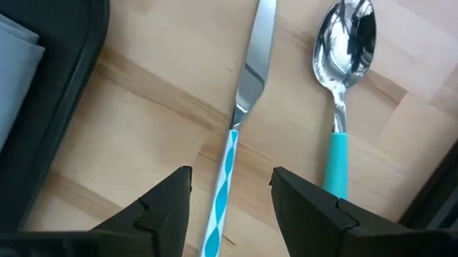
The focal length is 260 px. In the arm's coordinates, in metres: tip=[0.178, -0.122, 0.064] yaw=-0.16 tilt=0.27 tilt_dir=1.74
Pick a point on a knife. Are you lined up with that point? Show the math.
Knife: pixel (250, 83)
Where the gripper would land: (235, 155)
Gap right in the image ~ 0.009 m
Gap up in the image ~ 0.049 m
Image right, in the arm's axes = (cos(yaw), sin(yaw)) = (cos(-0.16), sin(-0.16)) = (0.987, -0.159)
Image up, in the arm's axes = (-sin(yaw), cos(yaw)) = (0.159, 0.987)
Move = gap right * image right + gap up * image up = 0.009 * (0.987, -0.159) + 0.049 * (0.159, 0.987) = (0.017, 0.047) m
Target = tip + move = (0.178, -0.122) + (0.017, 0.047) = (0.195, -0.075) m
Distance to move = sqrt(0.017**2 + 0.047**2) = 0.050 m
Lined up (within 0.02 m)? 0.050 >= 0.02, so no
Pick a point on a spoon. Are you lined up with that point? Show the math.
Spoon: pixel (345, 42)
Where the gripper would land: (235, 155)
Gap right in the image ~ 0.069 m
Gap up in the image ~ 0.075 m
Image right, in the arm's axes = (cos(yaw), sin(yaw)) = (cos(-0.16), sin(-0.16)) = (0.987, -0.159)
Image up, in the arm's axes = (-sin(yaw), cos(yaw)) = (0.159, 0.987)
Move = gap right * image right + gap up * image up = 0.069 * (0.987, -0.159) + 0.075 * (0.159, 0.987) = (0.080, 0.063) m
Target = tip + move = (0.178, -0.122) + (0.080, 0.063) = (0.258, -0.059) m
Distance to move = sqrt(0.080**2 + 0.063**2) = 0.102 m
Lined up (within 0.02 m)? 0.102 >= 0.02, so no
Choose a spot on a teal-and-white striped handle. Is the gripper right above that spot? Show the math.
Teal-and-white striped handle: pixel (210, 247)
Where the gripper would land: (235, 155)
Gap right in the image ~ -0.017 m
Gap up in the image ~ -0.069 m
Image right, in the arm's axes = (cos(yaw), sin(yaw)) = (cos(-0.16), sin(-0.16)) = (0.987, -0.159)
Image up, in the arm's axes = (-sin(yaw), cos(yaw)) = (0.159, 0.987)
Move = gap right * image right + gap up * image up = -0.017 * (0.987, -0.159) + (-0.069) * (0.159, 0.987) = (-0.028, -0.065) m
Target = tip + move = (0.178, -0.122) + (-0.028, -0.065) = (0.150, -0.187) m
Distance to move = sqrt((-0.028)**2 + (-0.065)**2) = 0.071 m
Lined up (within 0.02 m)? 0.071 >= 0.02, so no
